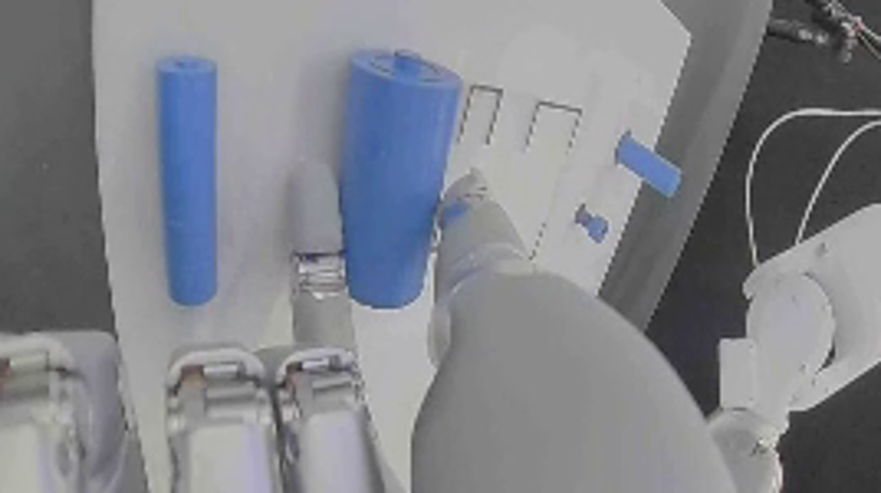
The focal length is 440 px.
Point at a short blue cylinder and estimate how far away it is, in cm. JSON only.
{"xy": [396, 175], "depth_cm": 12.1}
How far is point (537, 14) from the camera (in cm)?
17.3
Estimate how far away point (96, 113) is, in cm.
8.5
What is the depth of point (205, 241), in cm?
10.6
